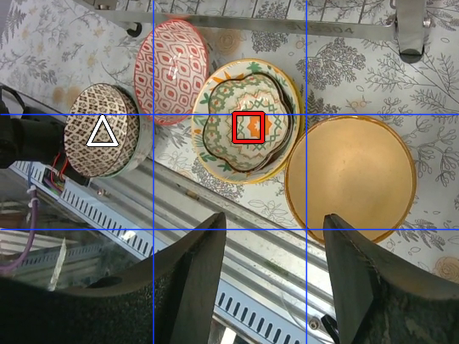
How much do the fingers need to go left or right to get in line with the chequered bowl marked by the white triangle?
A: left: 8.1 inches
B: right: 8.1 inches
A
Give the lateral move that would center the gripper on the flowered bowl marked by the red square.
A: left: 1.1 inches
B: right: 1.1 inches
A
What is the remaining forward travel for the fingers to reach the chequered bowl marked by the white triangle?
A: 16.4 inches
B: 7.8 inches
B
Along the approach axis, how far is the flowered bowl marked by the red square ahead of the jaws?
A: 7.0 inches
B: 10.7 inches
A
